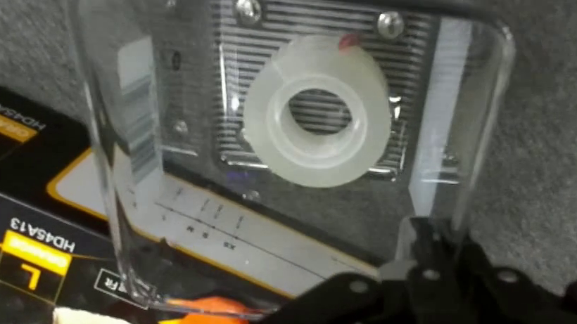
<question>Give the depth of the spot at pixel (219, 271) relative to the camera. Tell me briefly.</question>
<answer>It's about 7.7 inches away.</answer>
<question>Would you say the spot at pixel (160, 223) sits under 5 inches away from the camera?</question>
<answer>No</answer>
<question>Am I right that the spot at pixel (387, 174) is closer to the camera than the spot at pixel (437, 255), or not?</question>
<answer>No</answer>
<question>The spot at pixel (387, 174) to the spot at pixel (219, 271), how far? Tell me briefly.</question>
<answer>Close to 3.1 inches.</answer>
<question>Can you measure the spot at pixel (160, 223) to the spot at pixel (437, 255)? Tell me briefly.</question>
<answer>That's roughly 4.4 inches.</answer>
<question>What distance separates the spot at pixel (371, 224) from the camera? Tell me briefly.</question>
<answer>Looks like 8.9 inches.</answer>
